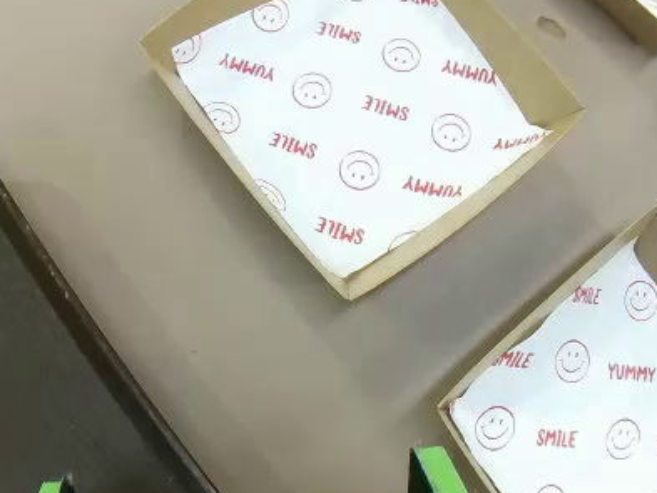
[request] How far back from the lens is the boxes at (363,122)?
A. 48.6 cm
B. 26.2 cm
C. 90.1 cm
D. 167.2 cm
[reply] B
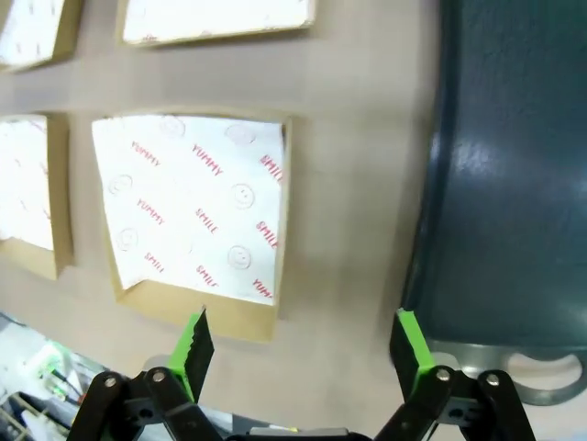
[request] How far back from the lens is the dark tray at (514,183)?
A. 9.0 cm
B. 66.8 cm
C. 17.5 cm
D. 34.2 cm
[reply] C
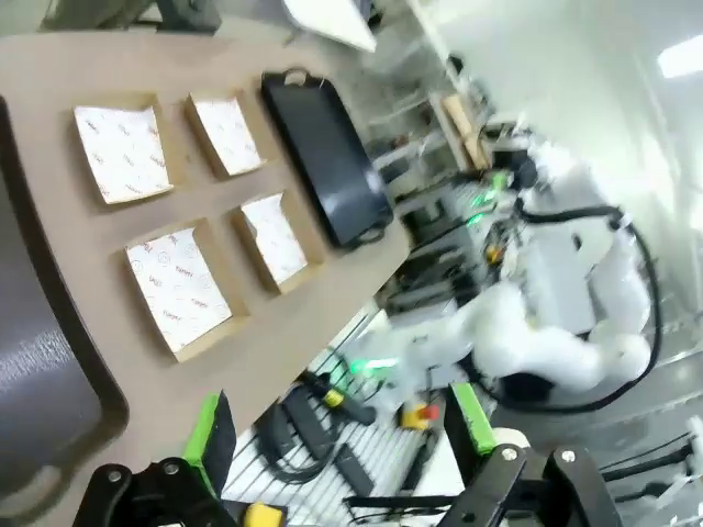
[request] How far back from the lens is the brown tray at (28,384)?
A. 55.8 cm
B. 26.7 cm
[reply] B
